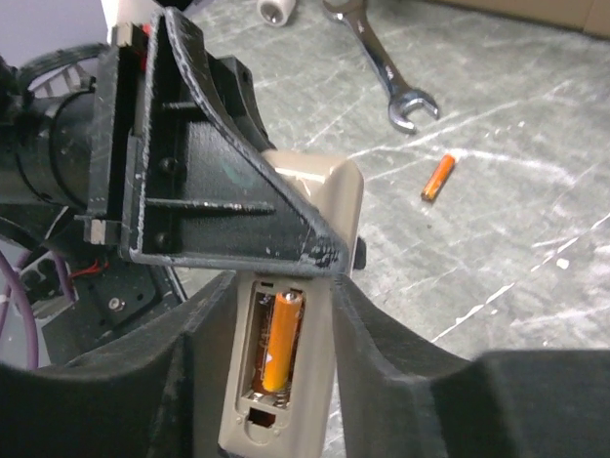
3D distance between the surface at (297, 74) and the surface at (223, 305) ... 15.2 inches.
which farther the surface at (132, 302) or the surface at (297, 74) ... The surface at (297, 74).
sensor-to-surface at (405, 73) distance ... 16.5 inches.
